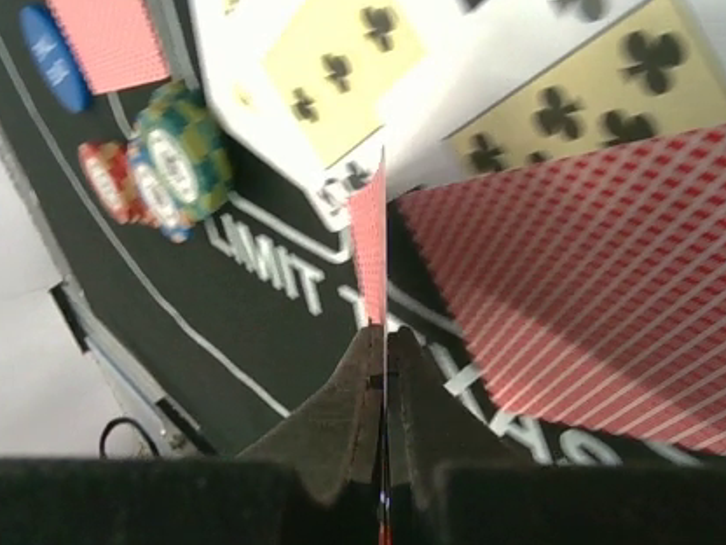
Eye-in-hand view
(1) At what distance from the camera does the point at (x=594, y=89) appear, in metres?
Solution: Depth: 0.107 metres.
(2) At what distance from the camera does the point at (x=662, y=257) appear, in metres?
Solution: Depth: 0.114 metres.
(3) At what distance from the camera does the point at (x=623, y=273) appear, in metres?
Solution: Depth: 0.122 metres.
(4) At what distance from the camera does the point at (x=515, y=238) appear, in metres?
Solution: Depth: 0.140 metres.
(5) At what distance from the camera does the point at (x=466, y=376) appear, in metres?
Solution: Depth: 0.183 metres.
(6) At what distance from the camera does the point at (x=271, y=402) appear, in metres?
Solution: Depth: 0.337 metres.
